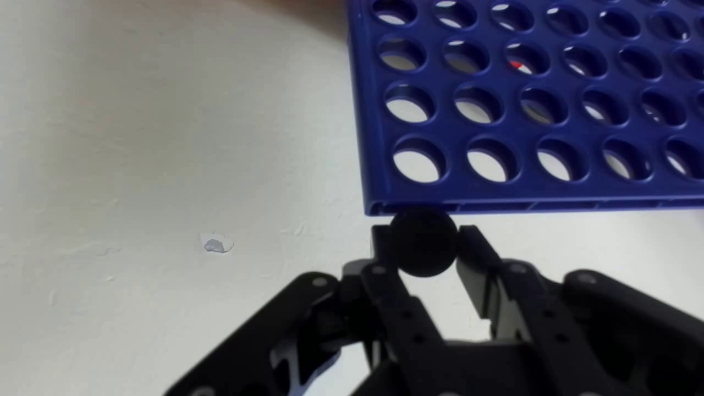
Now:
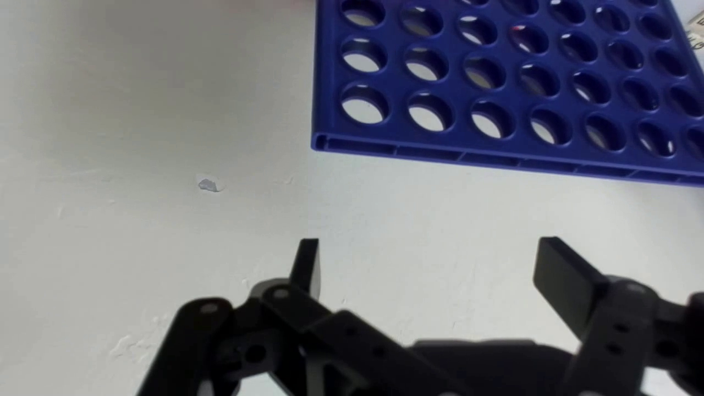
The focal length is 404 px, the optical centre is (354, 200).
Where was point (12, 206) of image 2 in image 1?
out of view
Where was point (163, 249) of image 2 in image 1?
[172, 325]
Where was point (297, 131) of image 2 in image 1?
[305, 174]
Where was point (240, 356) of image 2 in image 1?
on the gripper
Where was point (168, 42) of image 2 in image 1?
[162, 90]
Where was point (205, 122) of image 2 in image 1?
[208, 175]
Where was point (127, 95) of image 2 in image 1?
[121, 154]
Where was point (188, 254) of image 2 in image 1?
[200, 327]
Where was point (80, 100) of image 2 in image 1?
[69, 164]
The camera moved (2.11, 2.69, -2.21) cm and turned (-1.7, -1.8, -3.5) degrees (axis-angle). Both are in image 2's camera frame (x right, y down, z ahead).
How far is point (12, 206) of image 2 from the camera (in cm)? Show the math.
In image 1: out of view, so can't triangulate
Depth ≈ 22.3 cm
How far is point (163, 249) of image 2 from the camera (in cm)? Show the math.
In image 1: (172, 325)
Lens distortion: small
With the camera's turn undone = (172, 325) rotated by (1.7, 1.8, 3.5) degrees = (182, 300)
Shift in y = 300 − 249 = 51 px
Pixels from centre = 300 − 200 = 100 px
Depth = (focal length × move down − pixels from centre × move ahead) ÷ shift = (404 × 2.69 − 100 × (-2.21)) ÷ 51 = (1086.76 − (-221)) ÷ 51 = 1307.76 ÷ 51 = 25.6 cm
